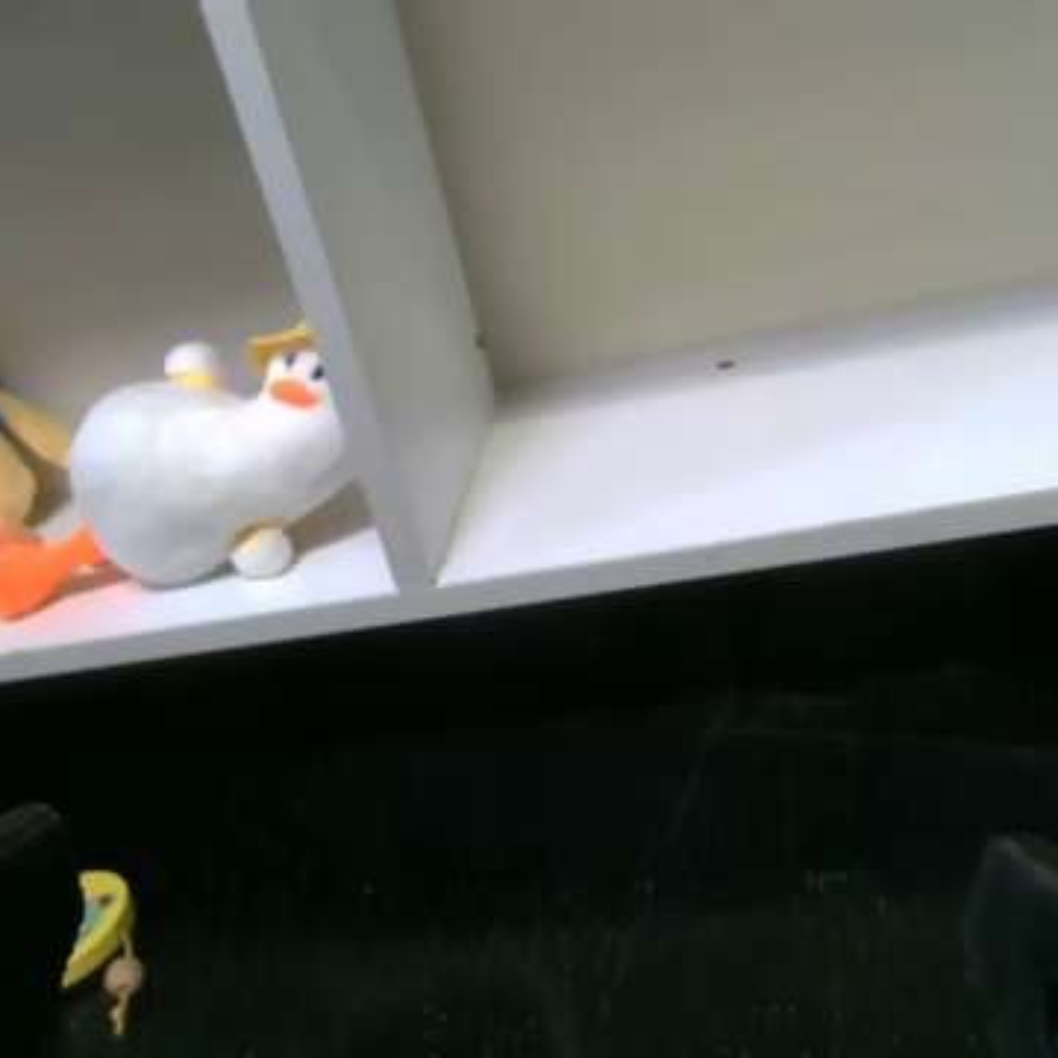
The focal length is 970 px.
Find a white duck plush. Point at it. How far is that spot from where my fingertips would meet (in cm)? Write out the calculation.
Where the fingertips would meet: at (538, 834), depth ≈ 9.9 cm
White duck plush: at (204, 465), depth ≈ 34.1 cm
Forward = object depth − fingertip depth = 34.1 − 9.9 = 24.2 cm
Right of the fingertips ≈ -11.8 cm
Down from the fingertips ≈ -5.6 cm
Straight-line distance = √(forward² + right² + down²) = √(24.2² + (-11.8)² + (-5.6)²) = 27.5 cm
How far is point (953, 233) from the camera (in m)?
0.458
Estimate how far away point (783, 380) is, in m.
0.420
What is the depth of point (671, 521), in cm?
32.5
